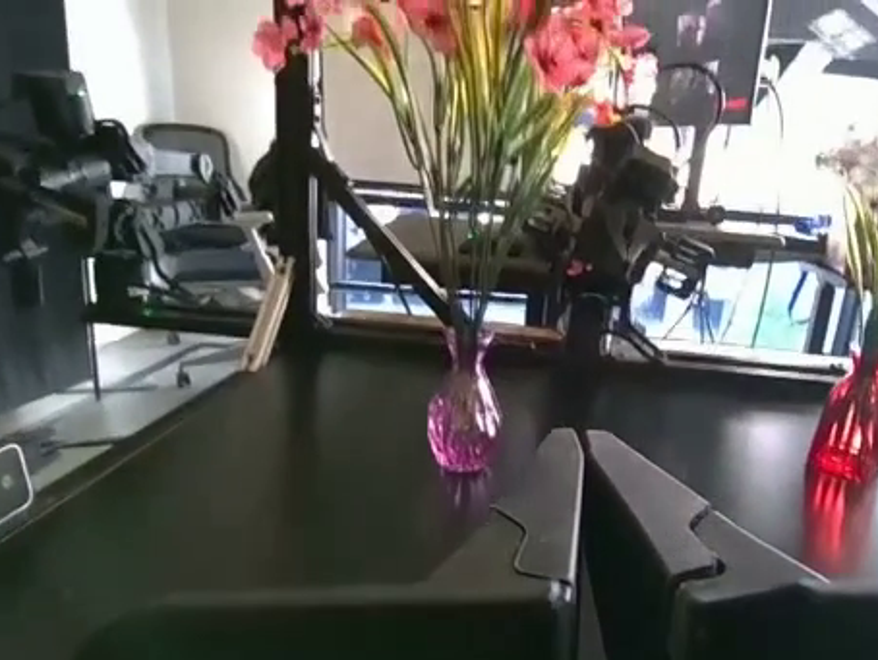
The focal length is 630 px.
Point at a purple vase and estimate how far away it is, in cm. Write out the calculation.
Location: (463, 415)
Opposite edges: (465, 337), (465, 473)
Span in pixels = 473 - 337 = 136 px
Actual span ≈ 11.0 cm
Depth = focal length * actual span / span in pixels = 630 * 11.0 / 136 = 51.0 cm
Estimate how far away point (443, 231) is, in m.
0.451
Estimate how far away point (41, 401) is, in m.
2.448
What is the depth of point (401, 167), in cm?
330.7
